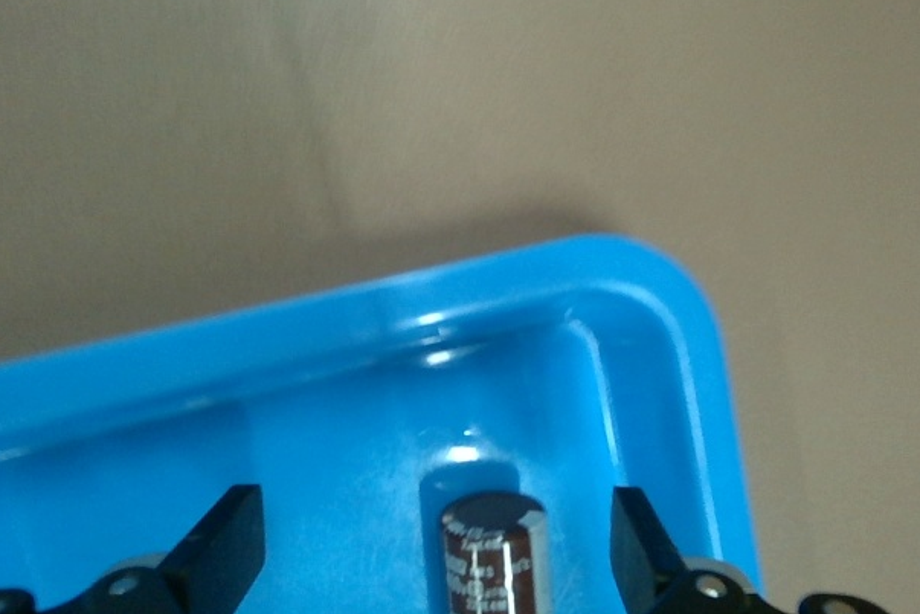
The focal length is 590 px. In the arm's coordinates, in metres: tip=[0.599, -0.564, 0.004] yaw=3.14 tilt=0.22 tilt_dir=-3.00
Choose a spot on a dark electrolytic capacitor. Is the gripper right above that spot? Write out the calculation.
Dark electrolytic capacitor: at (495, 571)
Going straight down, the gripper lands at: (437, 518)
Offset right in the picture ≈ 0.011 m
Offset up in the picture ≈ -0.006 m
Picture right, in the arm's axes = (cos(yaw), sin(yaw)) = (cos(3.14), sin(3.14)) = (-1.000, 0.002)
Picture up, in the arm's axes = (-sin(yaw), cos(yaw)) = (-0.002, -1.000)
Move = offset right · picture right + offset up · picture up = 0.011 · (-1.000, 0.002) + (-0.006) · (-0.002, -1.000) = (-0.011, 0.006) m
Target = tip + move = (0.599, -0.564) + (-0.011, 0.006) = (0.588, -0.558) m
Length of the move = √((-0.011)² + 0.006²) = 0.013 m
Lined up (within 0.02 m)? 0.013 < 0.02, so yes
